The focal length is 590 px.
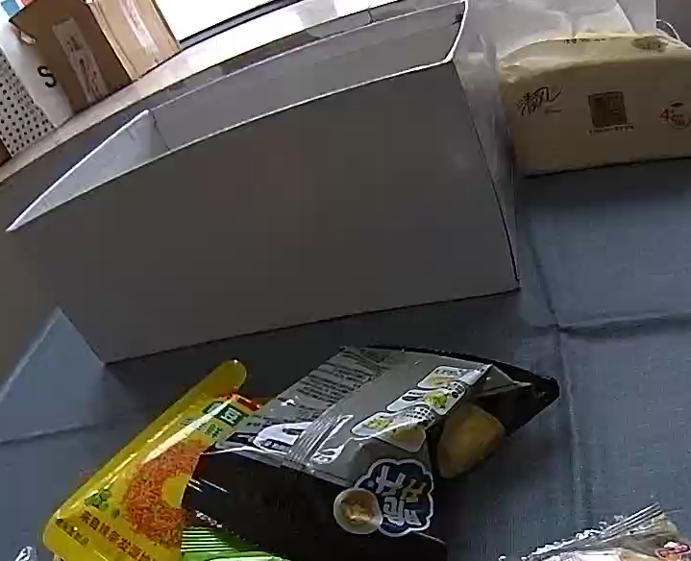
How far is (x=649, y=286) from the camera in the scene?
0.260 m

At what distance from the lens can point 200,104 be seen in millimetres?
484

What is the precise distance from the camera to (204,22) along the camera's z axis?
1048mm

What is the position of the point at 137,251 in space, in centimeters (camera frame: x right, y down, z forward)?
(-11.7, -2.1, 32.6)

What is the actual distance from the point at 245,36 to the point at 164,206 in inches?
19.13

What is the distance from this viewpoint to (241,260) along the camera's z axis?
31.6 cm

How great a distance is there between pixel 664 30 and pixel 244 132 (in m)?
0.293

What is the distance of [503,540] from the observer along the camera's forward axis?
180mm

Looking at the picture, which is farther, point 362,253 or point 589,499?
point 362,253

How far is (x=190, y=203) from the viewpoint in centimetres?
29.9

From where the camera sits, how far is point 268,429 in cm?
20.5

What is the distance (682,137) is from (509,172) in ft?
0.425

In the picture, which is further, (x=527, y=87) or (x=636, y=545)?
(x=527, y=87)

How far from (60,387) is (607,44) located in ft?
1.468

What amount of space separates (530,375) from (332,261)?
0.130 m

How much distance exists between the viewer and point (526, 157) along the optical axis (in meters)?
0.380

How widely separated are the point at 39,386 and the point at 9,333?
1.357ft

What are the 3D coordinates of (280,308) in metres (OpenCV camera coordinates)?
(-0.037, 0.016, 0.332)

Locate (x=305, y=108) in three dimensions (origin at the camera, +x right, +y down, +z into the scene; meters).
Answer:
(-0.017, -0.078, 0.258)

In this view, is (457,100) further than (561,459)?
Yes

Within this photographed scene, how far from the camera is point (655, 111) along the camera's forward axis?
336mm

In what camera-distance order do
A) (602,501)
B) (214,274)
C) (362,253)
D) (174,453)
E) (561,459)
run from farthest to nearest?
(214,274), (362,253), (174,453), (561,459), (602,501)

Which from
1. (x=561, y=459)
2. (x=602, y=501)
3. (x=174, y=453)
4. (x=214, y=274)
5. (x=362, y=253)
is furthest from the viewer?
(x=214, y=274)
